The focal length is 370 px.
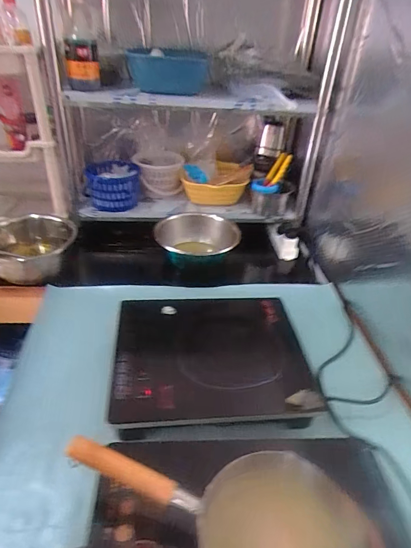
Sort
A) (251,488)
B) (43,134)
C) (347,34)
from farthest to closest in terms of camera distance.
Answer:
1. (43,134)
2. (347,34)
3. (251,488)

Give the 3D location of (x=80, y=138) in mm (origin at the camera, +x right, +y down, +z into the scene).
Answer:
(-418, -453, 1234)

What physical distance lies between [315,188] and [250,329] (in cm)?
61.6

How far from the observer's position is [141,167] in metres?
1.27

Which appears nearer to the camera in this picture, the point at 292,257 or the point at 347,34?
the point at 347,34

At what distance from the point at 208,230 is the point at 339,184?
0.44m

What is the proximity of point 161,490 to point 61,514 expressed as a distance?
8.91 inches

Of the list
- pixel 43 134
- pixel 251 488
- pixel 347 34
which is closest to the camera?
pixel 251 488

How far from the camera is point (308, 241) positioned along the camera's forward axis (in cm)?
126.0

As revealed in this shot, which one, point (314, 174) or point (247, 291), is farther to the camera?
point (314, 174)

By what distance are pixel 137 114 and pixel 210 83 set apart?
35.0 centimetres

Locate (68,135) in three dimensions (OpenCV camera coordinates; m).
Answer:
(-0.419, -0.423, 1.134)

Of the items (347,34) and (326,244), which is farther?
(326,244)

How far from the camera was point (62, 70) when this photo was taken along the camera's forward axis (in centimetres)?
100.1

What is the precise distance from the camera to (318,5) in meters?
1.16

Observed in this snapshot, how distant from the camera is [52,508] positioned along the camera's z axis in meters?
0.57

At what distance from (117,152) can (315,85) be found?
0.77 meters

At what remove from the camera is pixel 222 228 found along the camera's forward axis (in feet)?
3.94

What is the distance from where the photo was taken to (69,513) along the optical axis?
56.0 cm

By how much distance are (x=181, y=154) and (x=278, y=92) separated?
1.536 feet

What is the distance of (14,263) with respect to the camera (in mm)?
959

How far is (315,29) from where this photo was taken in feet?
4.25

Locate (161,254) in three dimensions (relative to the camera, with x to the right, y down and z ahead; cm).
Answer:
(-14.9, -6.5, 124.0)
